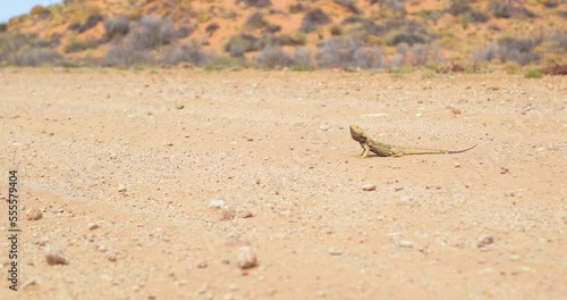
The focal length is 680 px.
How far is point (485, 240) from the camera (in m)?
4.20
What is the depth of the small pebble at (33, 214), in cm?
535.5
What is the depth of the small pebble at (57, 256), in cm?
435.5
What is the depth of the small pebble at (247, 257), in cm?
405.9
